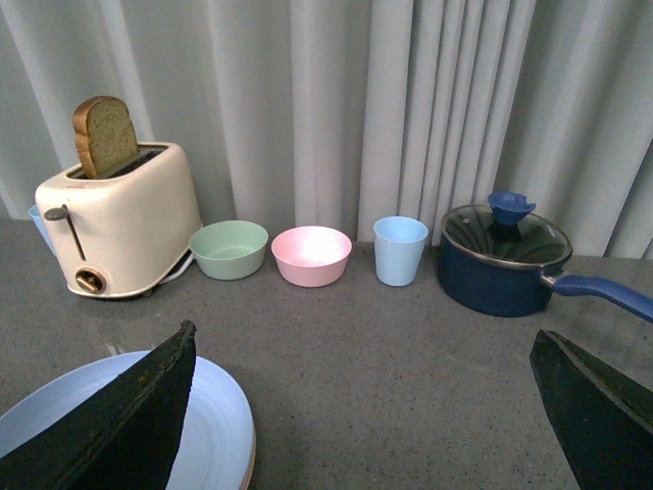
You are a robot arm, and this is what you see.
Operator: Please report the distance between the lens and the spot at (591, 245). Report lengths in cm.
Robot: Roughly 64.7 centimeters from the viewpoint.
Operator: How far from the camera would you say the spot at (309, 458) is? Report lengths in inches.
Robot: That's 14.0 inches.
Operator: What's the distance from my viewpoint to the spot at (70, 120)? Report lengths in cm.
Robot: That's 63.5 centimeters.
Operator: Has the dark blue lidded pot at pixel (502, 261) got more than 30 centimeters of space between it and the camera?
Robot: Yes.
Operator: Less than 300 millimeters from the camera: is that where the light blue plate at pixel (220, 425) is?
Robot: No.
